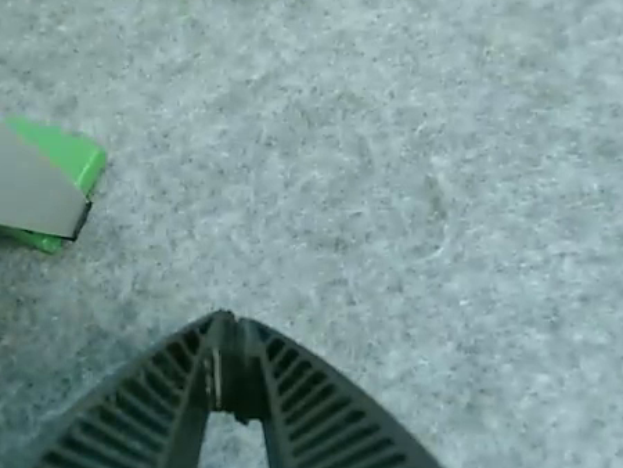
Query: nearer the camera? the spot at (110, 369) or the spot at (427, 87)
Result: The spot at (110, 369).
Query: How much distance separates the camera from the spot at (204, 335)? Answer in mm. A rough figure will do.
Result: Approximately 122 mm.
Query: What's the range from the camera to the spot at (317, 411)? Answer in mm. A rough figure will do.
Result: Approximately 99 mm.
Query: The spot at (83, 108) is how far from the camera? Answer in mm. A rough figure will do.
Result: Approximately 205 mm.
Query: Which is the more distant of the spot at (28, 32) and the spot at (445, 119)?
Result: The spot at (28, 32).
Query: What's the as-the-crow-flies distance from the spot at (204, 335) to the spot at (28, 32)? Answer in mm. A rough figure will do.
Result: Approximately 159 mm.
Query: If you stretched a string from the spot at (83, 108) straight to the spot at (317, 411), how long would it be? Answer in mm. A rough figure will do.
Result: Approximately 148 mm.
